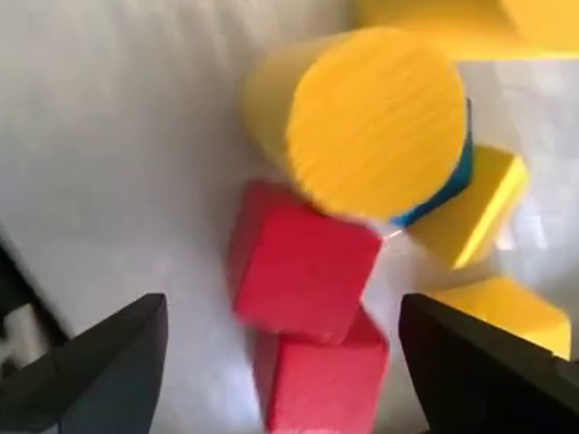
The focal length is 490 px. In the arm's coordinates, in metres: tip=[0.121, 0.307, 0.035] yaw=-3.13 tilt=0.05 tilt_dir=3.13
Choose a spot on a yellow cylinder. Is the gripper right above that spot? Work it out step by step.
Yellow cylinder: at (375, 121)
Spot straight below the gripper: (282, 300)
Error right in the picture ~ 0.012 m
Error up in the picture ~ 0.045 m
Picture right, in the arm's axes = (cos(yaw), sin(yaw)) = (cos(-3.13), sin(-3.13)) = (-1.000, -0.012)
Picture up, in the arm's axes = (-sin(yaw), cos(yaw)) = (0.012, -1.000)
Move = error right * picture right + error up * picture up = 0.012 * (-1.000, -0.012) + 0.045 * (0.012, -1.000) = (-0.011, -0.045) m
Goal = tip + move = (0.121, 0.307) + (-0.011, -0.045) = (0.110, 0.262) m
Distance to move = sqrt((-0.011)**2 + (-0.045)**2) = 0.046 m
Lined up (within 0.02 m)? 0.046 >= 0.02, so no
